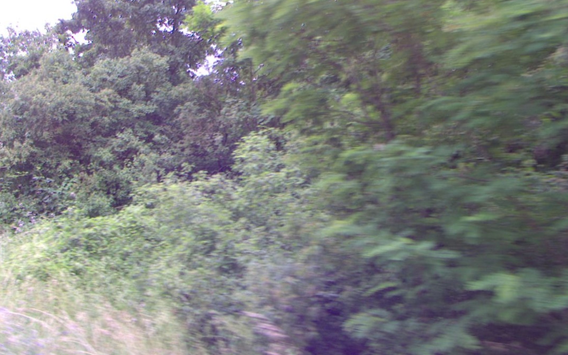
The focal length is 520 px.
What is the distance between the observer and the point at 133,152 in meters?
12.5

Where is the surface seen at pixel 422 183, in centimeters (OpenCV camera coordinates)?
(80, 4, 319)

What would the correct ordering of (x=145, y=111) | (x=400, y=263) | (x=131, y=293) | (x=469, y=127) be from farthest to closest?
(x=145, y=111)
(x=131, y=293)
(x=469, y=127)
(x=400, y=263)

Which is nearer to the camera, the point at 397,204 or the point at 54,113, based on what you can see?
the point at 397,204

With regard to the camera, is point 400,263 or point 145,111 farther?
point 145,111

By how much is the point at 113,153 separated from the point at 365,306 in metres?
9.79

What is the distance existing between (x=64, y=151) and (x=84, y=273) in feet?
23.0

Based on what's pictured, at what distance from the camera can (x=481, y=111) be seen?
3309 millimetres

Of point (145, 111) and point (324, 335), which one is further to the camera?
point (145, 111)

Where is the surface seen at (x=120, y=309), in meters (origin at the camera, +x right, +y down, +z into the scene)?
(-1.71, 1.32, 5.21)

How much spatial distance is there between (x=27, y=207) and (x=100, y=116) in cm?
336

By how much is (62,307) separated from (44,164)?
317 inches

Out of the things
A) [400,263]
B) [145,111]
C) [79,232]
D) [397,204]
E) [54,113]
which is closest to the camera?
[400,263]

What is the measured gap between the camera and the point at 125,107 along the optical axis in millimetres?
12688

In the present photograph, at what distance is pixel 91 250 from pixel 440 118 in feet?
15.7

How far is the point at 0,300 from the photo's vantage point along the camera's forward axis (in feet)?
15.7

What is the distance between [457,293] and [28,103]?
11.6m

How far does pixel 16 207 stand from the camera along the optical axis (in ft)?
34.8

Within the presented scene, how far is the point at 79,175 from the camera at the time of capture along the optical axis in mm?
12170

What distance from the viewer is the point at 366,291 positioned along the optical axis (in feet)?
15.8

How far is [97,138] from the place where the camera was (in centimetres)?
1279

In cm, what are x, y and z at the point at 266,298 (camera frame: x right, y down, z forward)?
(-14, 93, 414)

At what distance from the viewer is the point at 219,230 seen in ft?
19.4
